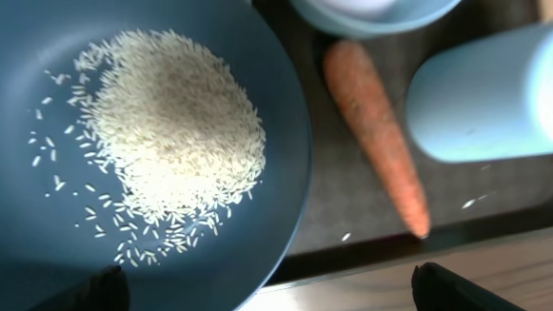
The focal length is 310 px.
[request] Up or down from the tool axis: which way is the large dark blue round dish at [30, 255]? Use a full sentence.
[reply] In the gripper frame, the vertical direction toward the large dark blue round dish at [30, 255] is down.
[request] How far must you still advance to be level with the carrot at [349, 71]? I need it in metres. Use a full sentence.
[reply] The approach-axis offset between the TCP and the carrot is 0.109 m.
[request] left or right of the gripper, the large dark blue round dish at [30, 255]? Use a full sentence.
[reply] For alignment with the large dark blue round dish, the direction of travel is left.
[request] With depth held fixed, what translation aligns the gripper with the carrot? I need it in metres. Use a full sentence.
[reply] You point straight at the carrot after moving 0.046 m to the right and 0.047 m up.
